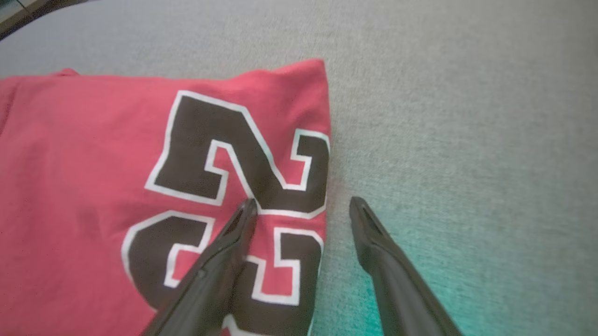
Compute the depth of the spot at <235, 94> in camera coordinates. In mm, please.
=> Around 95 mm.
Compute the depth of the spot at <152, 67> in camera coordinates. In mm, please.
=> Around 184 mm.
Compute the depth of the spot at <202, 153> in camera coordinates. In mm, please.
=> Around 94 mm.
